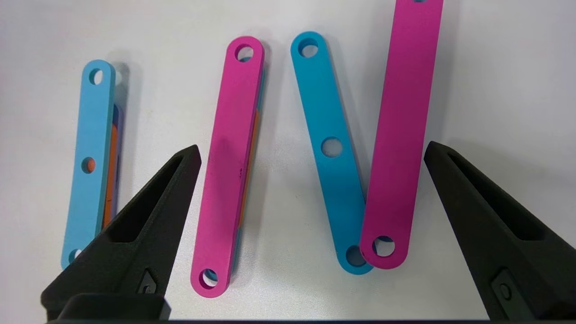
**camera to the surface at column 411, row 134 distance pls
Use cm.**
12.5

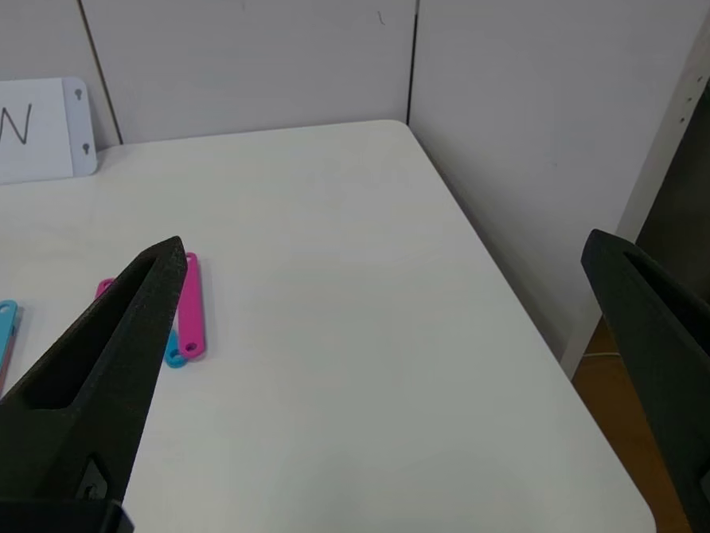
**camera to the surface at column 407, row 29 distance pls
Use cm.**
67.4

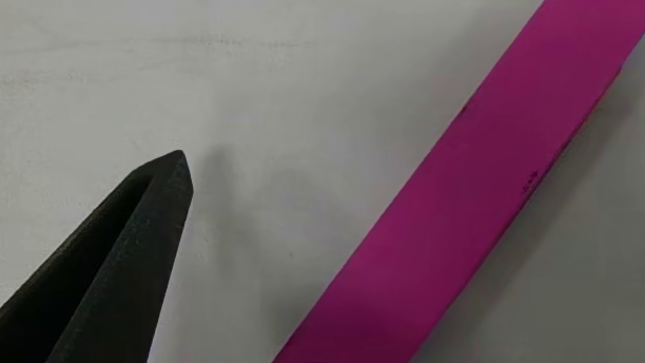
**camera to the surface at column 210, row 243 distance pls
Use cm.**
14.1

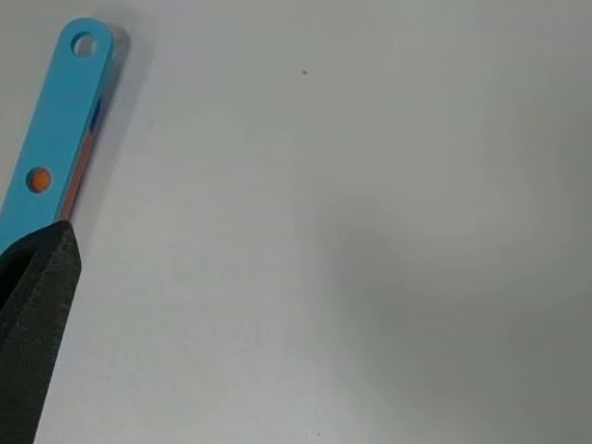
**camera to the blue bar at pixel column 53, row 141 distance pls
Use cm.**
27.0

